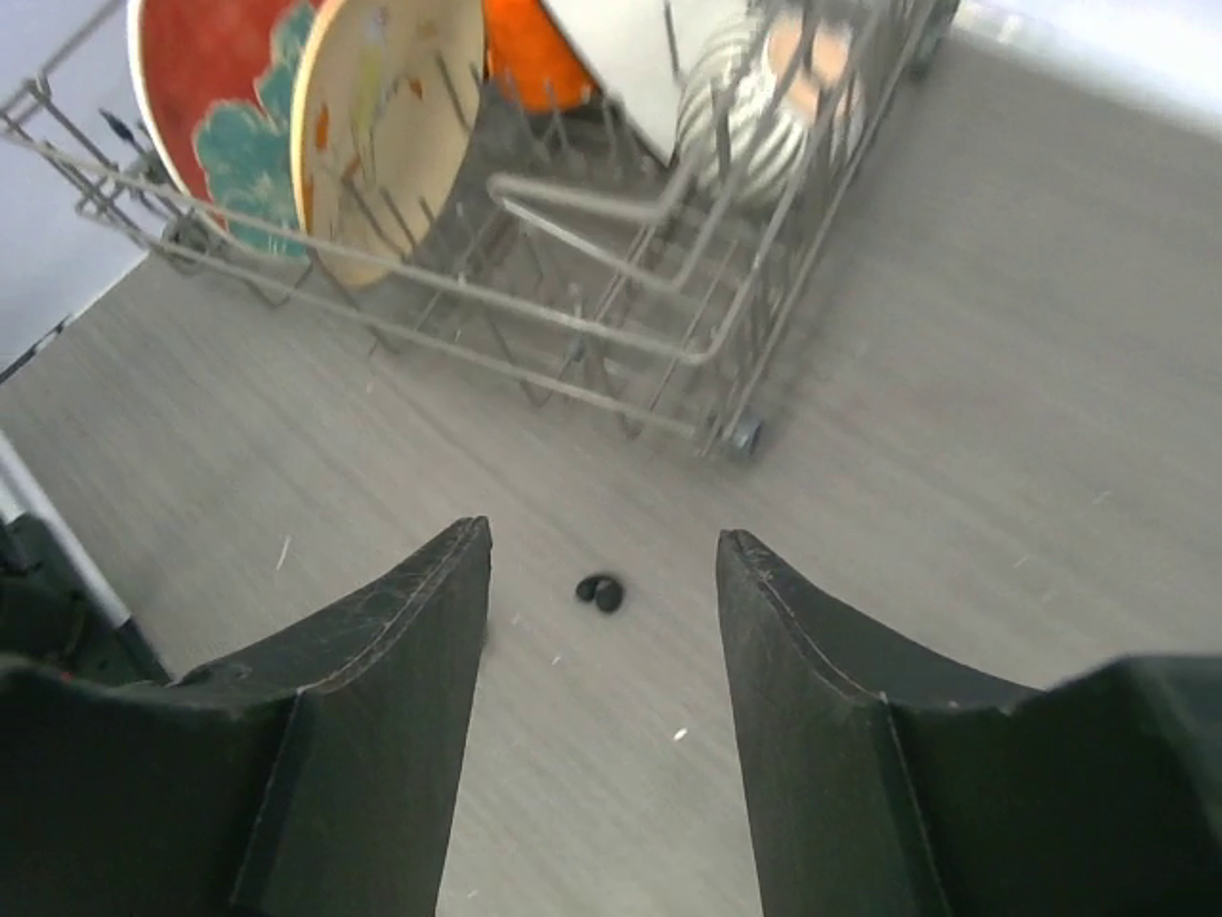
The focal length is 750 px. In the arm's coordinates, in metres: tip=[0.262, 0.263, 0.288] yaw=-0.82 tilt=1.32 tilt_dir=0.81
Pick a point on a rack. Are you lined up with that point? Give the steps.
Rack: pixel (579, 272)
Where the gripper would land if lowered straight down: (722, 708)
Gap right in the image ≈ -0.084 m
Gap up in the image ≈ 0.289 m
Image right, in the arm's axes = (cos(yaw), sin(yaw)) = (cos(-0.82), sin(-0.82)) = (0.682, -0.731)
Image up, in the arm's axes = (-sin(yaw), cos(yaw)) = (0.731, 0.682)
Move = gap right × image right + gap up × image up = -0.084 × (0.682, -0.731) + 0.289 × (0.731, 0.682) = (0.154, 0.259) m
New position = tip + move = (0.262, 0.263) + (0.154, 0.259) = (0.416, 0.522) m
Length of the move = √(0.154² + 0.259²) = 0.301 m
Lined up (within 0.02 m)? 0.301 ≥ 0.02, so no
